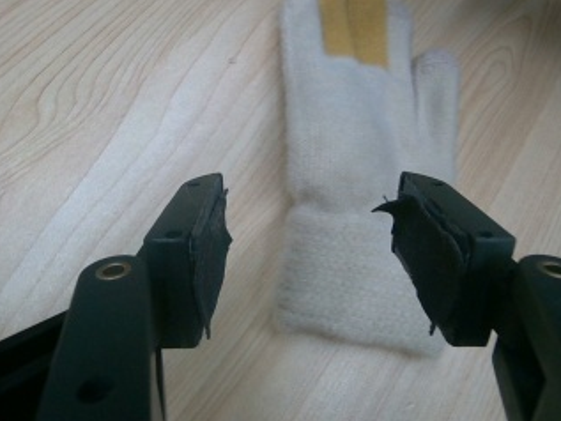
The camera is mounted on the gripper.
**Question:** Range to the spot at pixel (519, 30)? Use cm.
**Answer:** 25

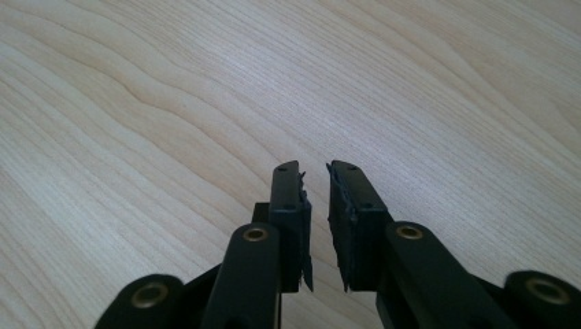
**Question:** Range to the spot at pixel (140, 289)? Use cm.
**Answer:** 6

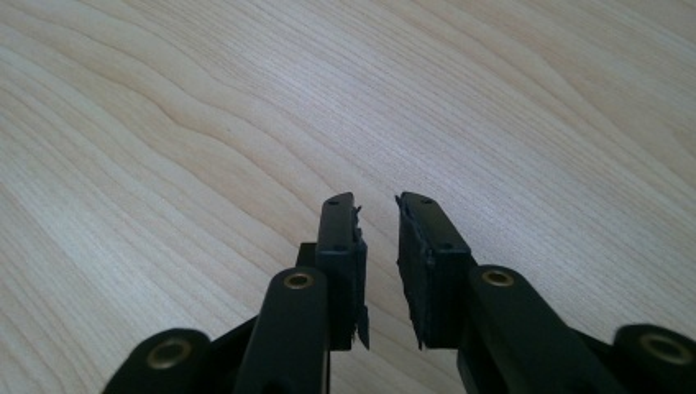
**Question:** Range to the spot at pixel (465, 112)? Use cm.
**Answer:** 16

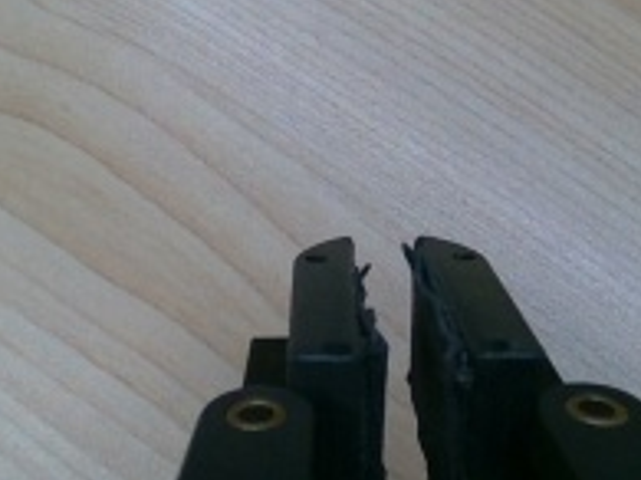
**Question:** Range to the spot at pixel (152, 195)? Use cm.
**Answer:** 15

